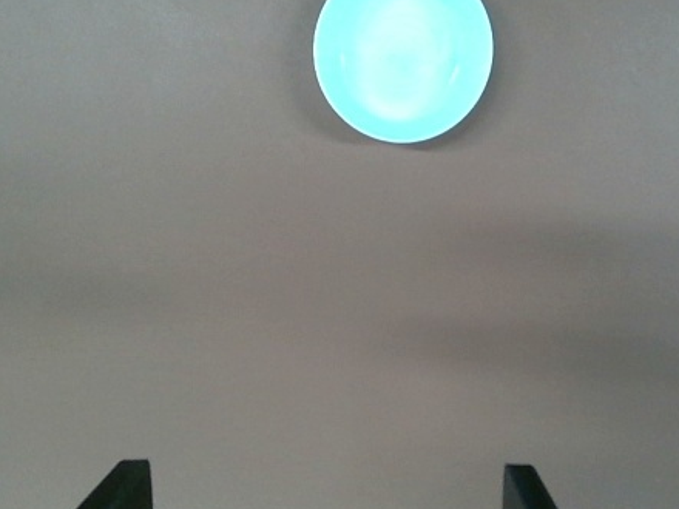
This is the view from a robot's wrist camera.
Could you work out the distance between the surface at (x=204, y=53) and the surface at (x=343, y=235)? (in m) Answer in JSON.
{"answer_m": 0.171}

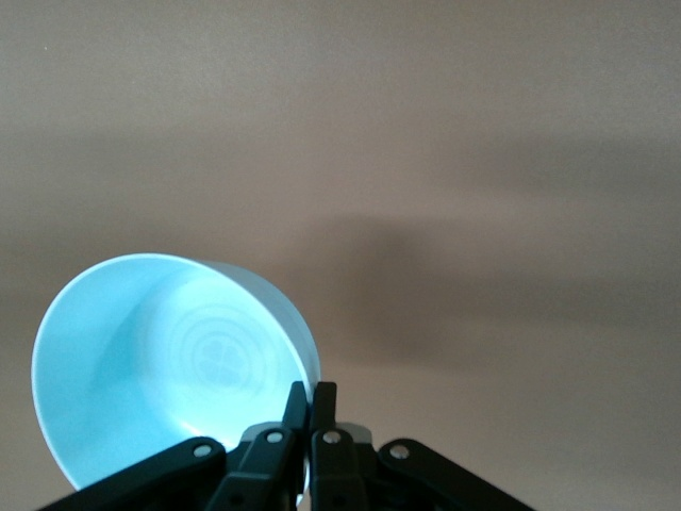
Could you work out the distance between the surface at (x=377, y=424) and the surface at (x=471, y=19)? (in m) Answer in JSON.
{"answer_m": 0.308}

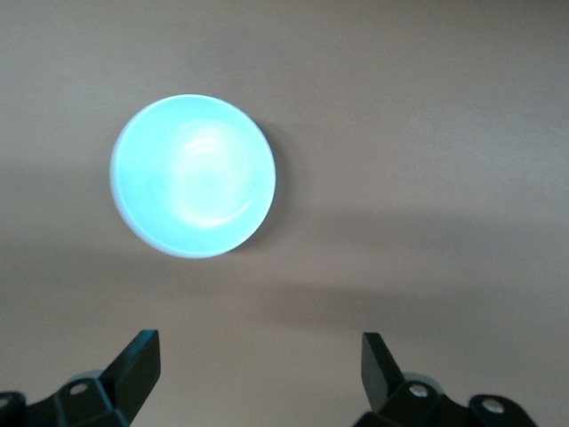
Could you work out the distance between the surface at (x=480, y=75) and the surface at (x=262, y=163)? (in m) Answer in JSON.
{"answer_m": 0.198}

